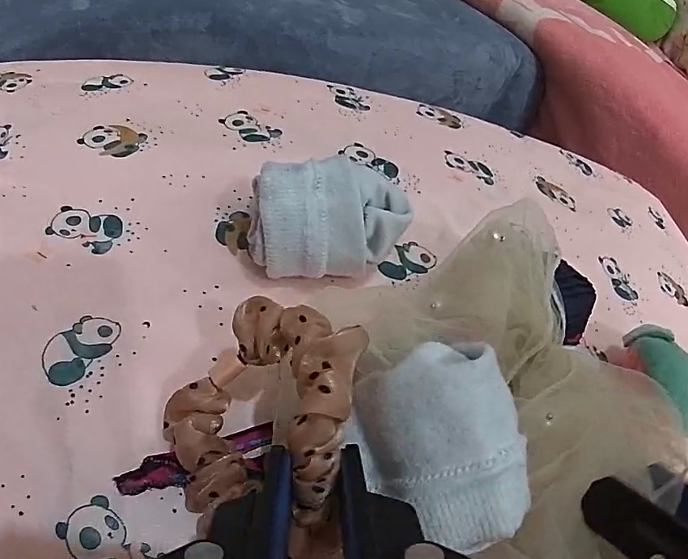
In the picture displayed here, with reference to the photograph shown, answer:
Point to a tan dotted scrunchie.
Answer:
[265,404]

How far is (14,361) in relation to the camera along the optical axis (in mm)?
148

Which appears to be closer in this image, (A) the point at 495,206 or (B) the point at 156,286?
(B) the point at 156,286

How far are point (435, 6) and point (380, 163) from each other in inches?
19.58

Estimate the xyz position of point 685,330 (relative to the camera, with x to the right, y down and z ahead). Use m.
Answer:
(0.239, 0.029, 0.288)

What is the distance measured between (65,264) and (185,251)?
51mm

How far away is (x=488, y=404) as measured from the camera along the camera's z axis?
0.119m

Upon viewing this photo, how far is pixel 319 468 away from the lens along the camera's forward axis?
0.111 metres

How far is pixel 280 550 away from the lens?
79 millimetres

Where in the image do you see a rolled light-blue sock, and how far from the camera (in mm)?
[443, 444], 112 mm

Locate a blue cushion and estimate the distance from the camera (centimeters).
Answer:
(232,15), 40.6 centimeters

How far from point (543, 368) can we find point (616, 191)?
0.975ft

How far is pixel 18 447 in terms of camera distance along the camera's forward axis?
12.9 cm

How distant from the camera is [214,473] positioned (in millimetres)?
117

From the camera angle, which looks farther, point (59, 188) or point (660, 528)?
point (59, 188)

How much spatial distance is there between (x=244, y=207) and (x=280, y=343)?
11.0 cm

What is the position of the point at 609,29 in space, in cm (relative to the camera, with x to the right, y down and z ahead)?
(49.9, -48.0, 75.6)

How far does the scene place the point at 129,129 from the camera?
247mm

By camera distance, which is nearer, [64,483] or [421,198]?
[64,483]

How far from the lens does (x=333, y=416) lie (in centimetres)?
11.4
